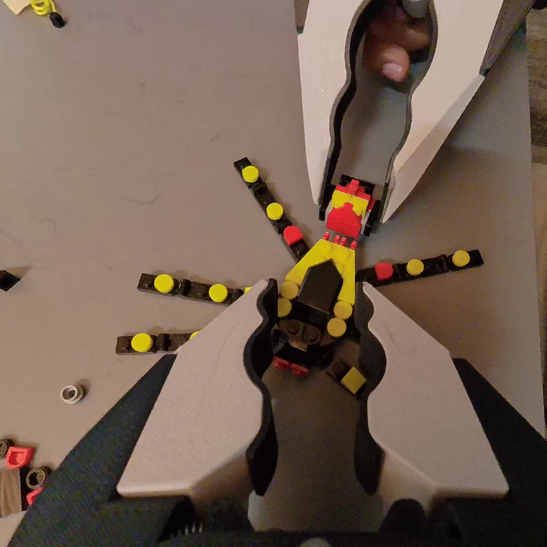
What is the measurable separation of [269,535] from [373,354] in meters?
0.062

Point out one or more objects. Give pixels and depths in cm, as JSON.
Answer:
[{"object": "grey table", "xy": [130, 108], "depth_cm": 22.3}]

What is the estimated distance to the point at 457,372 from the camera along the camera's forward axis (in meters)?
0.081

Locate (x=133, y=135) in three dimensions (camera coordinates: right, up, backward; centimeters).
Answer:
(-7.2, 7.0, -21.5)

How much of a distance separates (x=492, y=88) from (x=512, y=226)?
0.323ft

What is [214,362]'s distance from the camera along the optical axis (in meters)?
0.093

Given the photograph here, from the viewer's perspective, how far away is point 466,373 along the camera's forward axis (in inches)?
3.16

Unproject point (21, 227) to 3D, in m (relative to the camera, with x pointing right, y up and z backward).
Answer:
(-0.118, 0.018, -0.193)

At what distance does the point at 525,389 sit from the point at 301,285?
0.113 metres

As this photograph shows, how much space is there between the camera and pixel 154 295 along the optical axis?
0.567 ft

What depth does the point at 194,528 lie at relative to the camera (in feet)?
0.200

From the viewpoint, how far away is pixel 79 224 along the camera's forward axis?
0.192 m

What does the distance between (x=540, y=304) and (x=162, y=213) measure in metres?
0.200

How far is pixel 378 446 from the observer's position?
64 millimetres

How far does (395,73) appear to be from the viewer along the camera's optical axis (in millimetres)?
192
